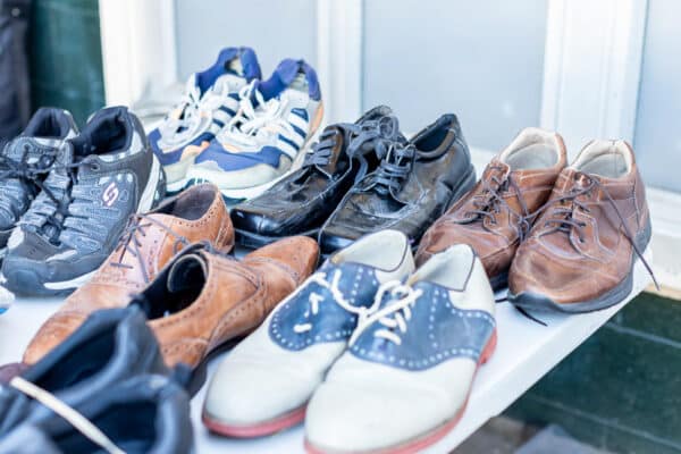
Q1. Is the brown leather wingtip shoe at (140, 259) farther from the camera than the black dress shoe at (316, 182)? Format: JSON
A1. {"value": false}

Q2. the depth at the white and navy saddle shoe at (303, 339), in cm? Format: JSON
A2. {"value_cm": 132.4}

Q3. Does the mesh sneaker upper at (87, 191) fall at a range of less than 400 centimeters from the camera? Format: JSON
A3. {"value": true}

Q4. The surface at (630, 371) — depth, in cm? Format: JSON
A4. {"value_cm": 205.4}

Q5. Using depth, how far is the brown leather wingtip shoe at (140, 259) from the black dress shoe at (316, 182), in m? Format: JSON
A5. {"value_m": 0.327}

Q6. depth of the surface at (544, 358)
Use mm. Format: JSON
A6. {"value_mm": 1462}

